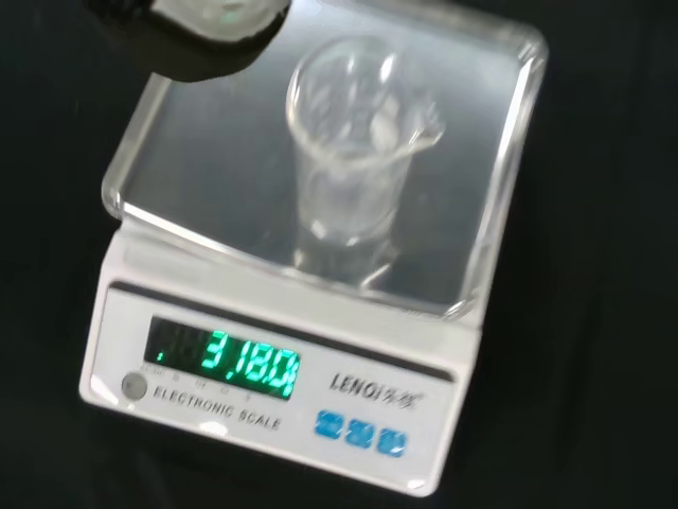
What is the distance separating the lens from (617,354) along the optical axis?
0.37 meters

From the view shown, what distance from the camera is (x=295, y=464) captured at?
34.3cm

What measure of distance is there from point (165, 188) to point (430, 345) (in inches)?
5.99

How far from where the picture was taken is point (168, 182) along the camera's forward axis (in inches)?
12.80

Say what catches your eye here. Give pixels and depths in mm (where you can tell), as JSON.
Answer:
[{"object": "lit green display", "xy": [222, 362], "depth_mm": 324}, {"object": "pan", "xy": [211, 180], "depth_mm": 328}, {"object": "beaker", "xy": [354, 153]}]

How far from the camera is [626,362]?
368 mm

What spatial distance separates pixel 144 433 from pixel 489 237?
20.7 centimetres

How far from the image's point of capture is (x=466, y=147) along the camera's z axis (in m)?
0.34

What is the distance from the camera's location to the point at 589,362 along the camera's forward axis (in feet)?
1.20

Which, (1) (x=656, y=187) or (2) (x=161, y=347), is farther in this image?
(1) (x=656, y=187)

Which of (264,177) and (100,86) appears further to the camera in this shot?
(100,86)

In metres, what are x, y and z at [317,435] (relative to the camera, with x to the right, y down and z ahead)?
(-0.012, 0.091, 0.327)

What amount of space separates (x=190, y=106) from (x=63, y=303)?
0.428 ft

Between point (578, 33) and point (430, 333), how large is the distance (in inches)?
9.82

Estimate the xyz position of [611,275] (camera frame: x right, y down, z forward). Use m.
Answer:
(0.158, 0.012, 0.383)

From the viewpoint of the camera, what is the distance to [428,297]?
31.4 centimetres

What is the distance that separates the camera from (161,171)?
327mm
